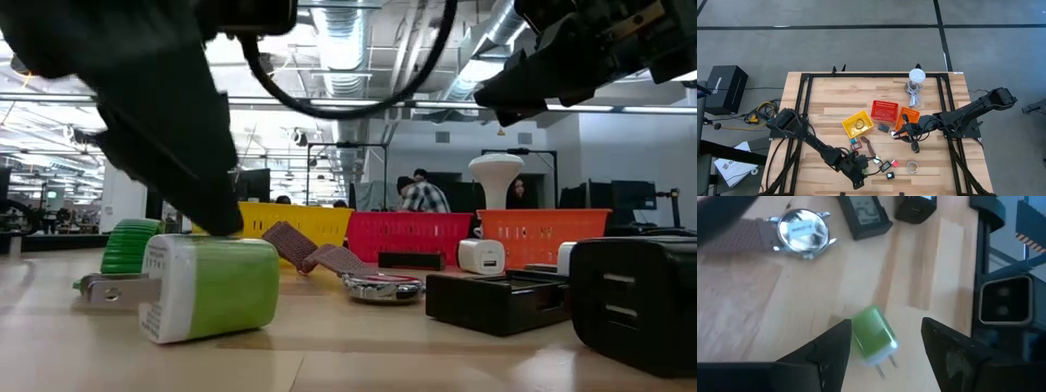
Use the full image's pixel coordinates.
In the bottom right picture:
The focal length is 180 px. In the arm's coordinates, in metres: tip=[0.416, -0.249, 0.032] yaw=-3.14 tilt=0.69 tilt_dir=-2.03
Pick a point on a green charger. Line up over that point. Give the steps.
Green charger: pixel (872, 334)
Where the gripper would land: (885, 327)
Offset right in the image ≈ -0.009 m
Offset up in the image ≈ -0.004 m
Image right, in the arm's axes = (cos(yaw), sin(yaw)) = (cos(-3.14), sin(-3.14)) = (-1.000, -0.002)
Image up, in the arm's axes = (-sin(yaw), cos(yaw)) = (0.002, -1.000)
Move = offset right × image right + offset up × image up = -0.009 × (-1.000, -0.002) + (-0.004) × (0.002, -1.000) = (0.009, 0.004) m
Goal = tip + move = (0.416, -0.249) + (0.009, 0.004) = (0.425, -0.245) m
Distance to move = √(0.009² + 0.004²) = 0.010 m
Lined up already (within 0.02 m)? 0.010 < 0.02, so yes
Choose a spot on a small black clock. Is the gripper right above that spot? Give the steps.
Small black clock: pixel (867, 213)
Where the gripper would land: (885, 327)
Offset right in the image ≈ -0.009 m
Offset up in the image ≈ 0.097 m
Image right, in the arm's axes = (cos(yaw), sin(yaw)) = (cos(-3.14), sin(-3.14)) = (-1.000, -0.002)
Image up, in the arm's axes = (-sin(yaw), cos(yaw)) = (0.002, -1.000)
Move = offset right × image right + offset up × image up = -0.009 × (-1.000, -0.002) + 0.097 × (0.002, -1.000) = (0.009, -0.097) m
Goal = tip + move = (0.416, -0.249) + (0.009, -0.097) = (0.425, -0.346) m
Distance to move = √(0.009² + (-0.097)²) = 0.097 m
Lined up (within 0.02 m)? 0.097 ≥ 0.02, so no
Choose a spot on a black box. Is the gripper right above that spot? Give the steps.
Black box: pixel (915, 208)
Where the gripper would land: (885, 327)
Offset right in the image ≈ 0.032 m
Offset up in the image ≈ 0.105 m
Image right, in the arm's axes = (cos(yaw), sin(yaw)) = (cos(-3.14), sin(-3.14)) = (-1.000, -0.002)
Image up, in the arm's axes = (-sin(yaw), cos(yaw)) = (0.002, -1.000)
Move = offset right × image right + offset up × image up = 0.032 × (-1.000, -0.002) + 0.105 × (0.002, -1.000) = (-0.032, -0.105) m
Goal = tip + move = (0.416, -0.249) + (-0.032, -0.105) = (0.384, -0.354) m
Distance to move = √((-0.032)² + (-0.105)²) = 0.110 m
Lined up (within 0.02 m)? 0.110 ≥ 0.02, so no
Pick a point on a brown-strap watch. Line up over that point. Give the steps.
Brown-strap watch: pixel (801, 230)
Where the gripper would land: (885, 327)
Offset right in the image ≈ -0.059 m
Offset up in the image ≈ 0.070 m
Image right, in the arm's axes = (cos(yaw), sin(yaw)) = (cos(-3.14), sin(-3.14)) = (-1.000, -0.002)
Image up, in the arm's axes = (-sin(yaw), cos(yaw)) = (0.002, -1.000)
Move = offset right × image right + offset up × image up = -0.059 × (-1.000, -0.002) + 0.070 × (0.002, -1.000) = (0.059, -0.070) m
Goal = tip + move = (0.416, -0.249) + (0.059, -0.070) = (0.475, -0.319) m
Distance to move = √(0.059² + (-0.070)²) = 0.092 m
Lined up already (within 0.02 m)? 0.092 ≥ 0.02, so no
